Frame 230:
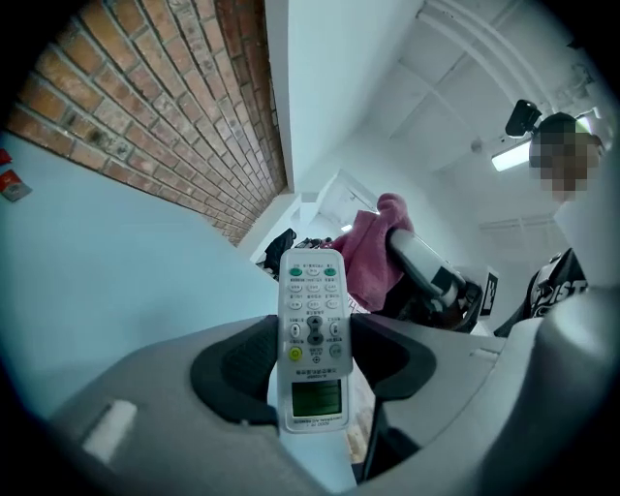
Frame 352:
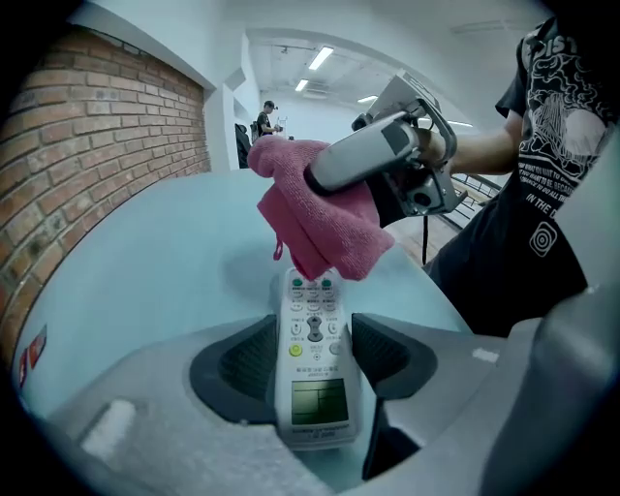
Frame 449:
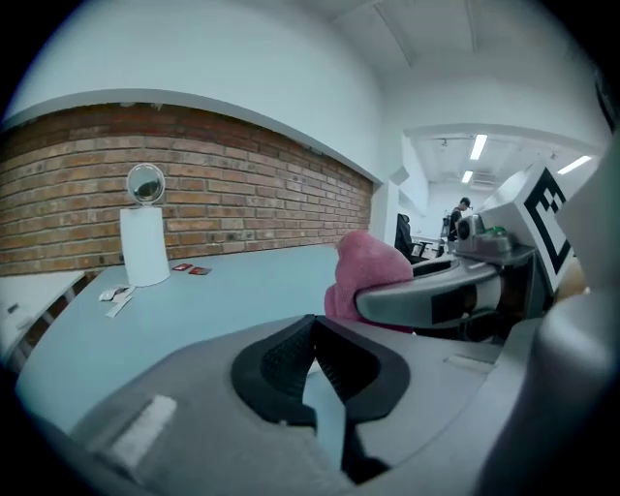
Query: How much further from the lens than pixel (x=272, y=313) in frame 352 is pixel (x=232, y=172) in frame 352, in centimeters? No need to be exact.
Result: About 41 cm
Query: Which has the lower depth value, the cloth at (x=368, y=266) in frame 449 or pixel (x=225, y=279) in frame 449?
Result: The cloth at (x=368, y=266) in frame 449
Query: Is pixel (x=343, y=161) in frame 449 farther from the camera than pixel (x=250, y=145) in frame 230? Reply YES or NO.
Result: YES
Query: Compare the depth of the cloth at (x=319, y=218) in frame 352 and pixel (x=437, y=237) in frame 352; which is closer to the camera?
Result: The cloth at (x=319, y=218) in frame 352
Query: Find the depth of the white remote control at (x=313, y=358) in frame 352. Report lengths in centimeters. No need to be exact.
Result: About 8 cm
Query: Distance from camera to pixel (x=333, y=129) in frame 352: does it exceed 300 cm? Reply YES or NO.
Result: YES
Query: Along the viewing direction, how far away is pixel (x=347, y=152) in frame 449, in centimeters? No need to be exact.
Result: About 97 cm
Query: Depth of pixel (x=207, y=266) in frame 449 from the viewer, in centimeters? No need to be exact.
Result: About 47 cm
